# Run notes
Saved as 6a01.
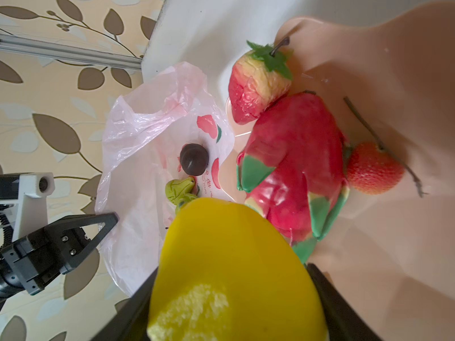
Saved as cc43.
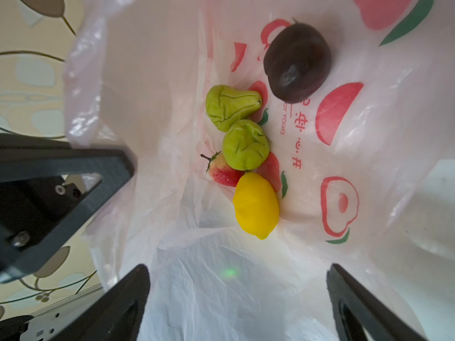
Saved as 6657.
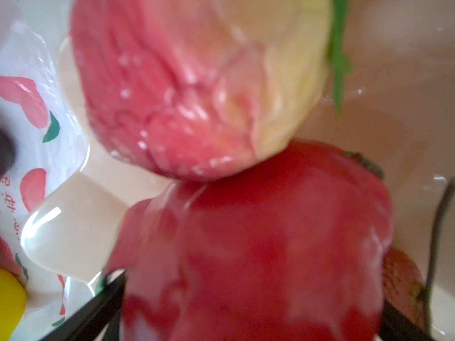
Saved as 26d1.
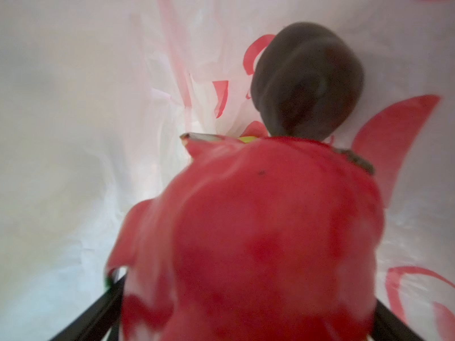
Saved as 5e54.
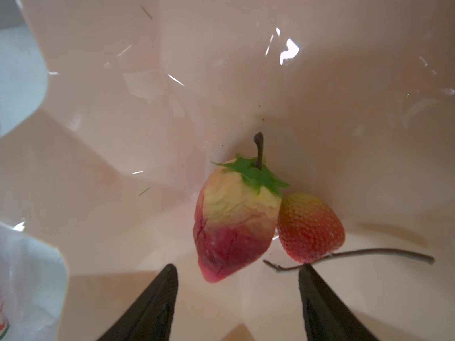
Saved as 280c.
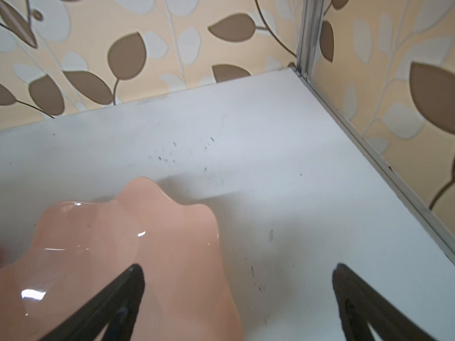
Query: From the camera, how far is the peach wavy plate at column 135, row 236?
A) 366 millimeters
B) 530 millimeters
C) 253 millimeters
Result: C)
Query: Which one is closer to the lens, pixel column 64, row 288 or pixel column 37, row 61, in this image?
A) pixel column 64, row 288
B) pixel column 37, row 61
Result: A)
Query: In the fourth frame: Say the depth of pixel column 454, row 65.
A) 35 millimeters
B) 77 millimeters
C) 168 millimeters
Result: B)
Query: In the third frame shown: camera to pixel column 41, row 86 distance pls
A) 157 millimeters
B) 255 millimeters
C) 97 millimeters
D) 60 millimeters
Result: A)
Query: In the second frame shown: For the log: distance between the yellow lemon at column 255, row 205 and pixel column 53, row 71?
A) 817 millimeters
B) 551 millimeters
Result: B)
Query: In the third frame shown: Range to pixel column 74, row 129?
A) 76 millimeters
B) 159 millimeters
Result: B)
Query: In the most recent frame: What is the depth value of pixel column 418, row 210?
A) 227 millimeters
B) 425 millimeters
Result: A)
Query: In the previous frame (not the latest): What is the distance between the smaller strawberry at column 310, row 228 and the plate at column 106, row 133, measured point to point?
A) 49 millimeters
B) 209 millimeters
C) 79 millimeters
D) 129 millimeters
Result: D)
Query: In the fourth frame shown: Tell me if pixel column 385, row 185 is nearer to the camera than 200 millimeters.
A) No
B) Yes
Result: B)
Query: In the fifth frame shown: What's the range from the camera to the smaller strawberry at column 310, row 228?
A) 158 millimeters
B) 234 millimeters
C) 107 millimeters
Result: C)
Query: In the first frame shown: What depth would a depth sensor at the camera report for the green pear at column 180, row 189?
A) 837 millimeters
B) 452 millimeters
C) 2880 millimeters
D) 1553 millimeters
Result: B)
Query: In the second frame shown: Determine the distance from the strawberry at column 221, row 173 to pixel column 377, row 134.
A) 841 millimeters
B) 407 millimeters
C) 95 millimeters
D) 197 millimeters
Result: D)
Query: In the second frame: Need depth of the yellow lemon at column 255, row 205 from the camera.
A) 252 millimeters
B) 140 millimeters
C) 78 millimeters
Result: A)
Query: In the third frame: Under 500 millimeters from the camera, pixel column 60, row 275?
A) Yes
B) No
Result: A)
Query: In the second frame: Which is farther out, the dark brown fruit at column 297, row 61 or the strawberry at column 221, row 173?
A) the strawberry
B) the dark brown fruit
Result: A)
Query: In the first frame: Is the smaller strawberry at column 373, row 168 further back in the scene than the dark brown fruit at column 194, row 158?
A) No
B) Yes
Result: A)
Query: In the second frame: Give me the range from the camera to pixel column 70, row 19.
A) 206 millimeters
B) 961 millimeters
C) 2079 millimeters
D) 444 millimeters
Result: D)
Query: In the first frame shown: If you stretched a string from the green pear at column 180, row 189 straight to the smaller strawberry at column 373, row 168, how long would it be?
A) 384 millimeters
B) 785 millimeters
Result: A)
